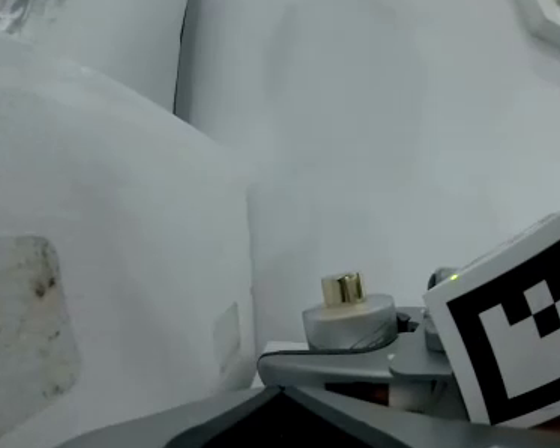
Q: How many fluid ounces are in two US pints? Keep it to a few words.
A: 32 US fluid ounces.
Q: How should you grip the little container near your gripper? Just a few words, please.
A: Gently, around its wider body.
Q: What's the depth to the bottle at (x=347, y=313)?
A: 128 millimeters
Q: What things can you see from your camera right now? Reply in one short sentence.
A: I can see a small clear container with a gold top, grey gripper parts, a black-and-white square marker and pale white surfaces.
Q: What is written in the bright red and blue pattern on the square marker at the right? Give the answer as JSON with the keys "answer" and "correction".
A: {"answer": null, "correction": "The marker's pattern is black and white, not red and blue, and it shows blocky squares with no readable writing."}
